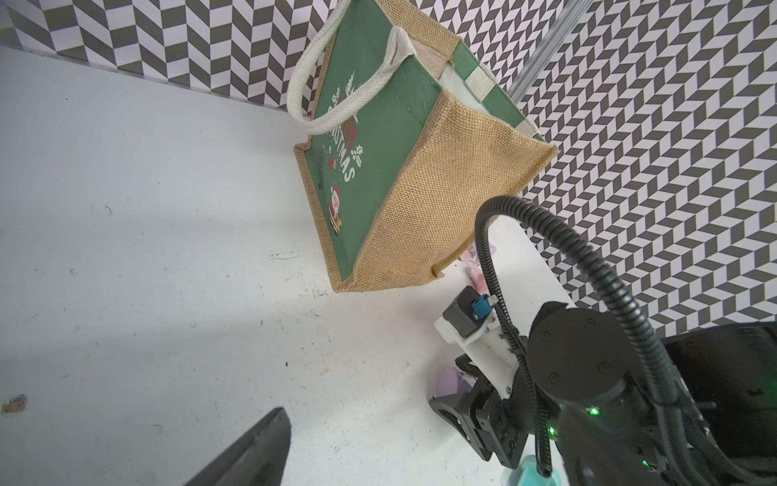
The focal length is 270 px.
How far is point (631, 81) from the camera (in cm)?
56.7
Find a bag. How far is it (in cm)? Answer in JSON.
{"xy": [422, 142], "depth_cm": 20.9}
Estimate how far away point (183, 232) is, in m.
0.275
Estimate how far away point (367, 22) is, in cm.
25.4
